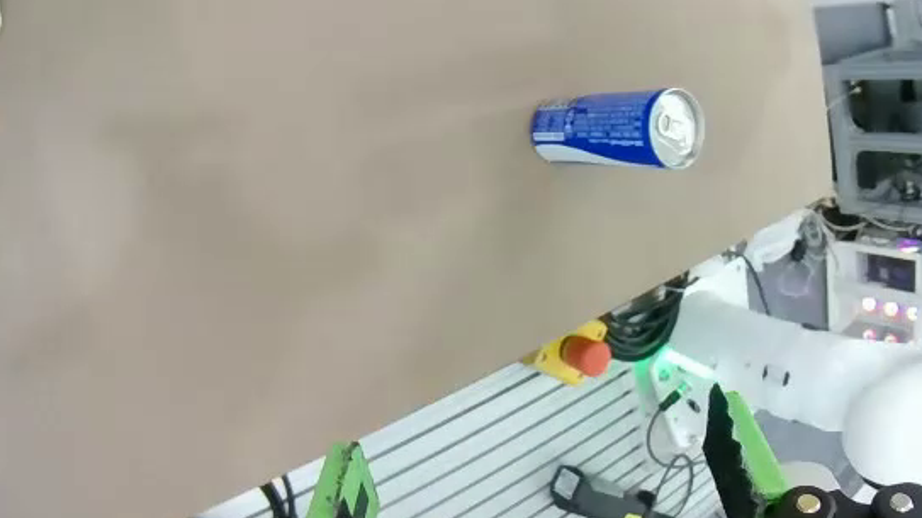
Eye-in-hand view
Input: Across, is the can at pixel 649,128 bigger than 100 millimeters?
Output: No.
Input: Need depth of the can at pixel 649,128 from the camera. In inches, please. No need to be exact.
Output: 14
